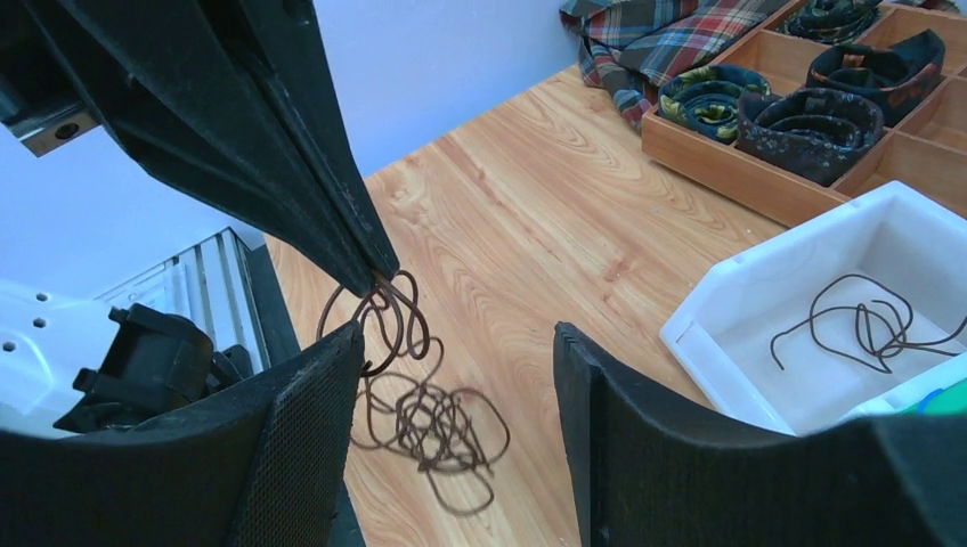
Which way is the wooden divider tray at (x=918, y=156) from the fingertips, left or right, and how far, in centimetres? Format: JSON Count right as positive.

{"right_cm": 34.8}

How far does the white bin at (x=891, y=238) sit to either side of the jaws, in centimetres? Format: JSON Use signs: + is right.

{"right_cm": 29.0}

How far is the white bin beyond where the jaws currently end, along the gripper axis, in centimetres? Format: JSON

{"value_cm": 15.3}

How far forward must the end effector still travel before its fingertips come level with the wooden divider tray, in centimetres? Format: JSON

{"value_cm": 23.3}

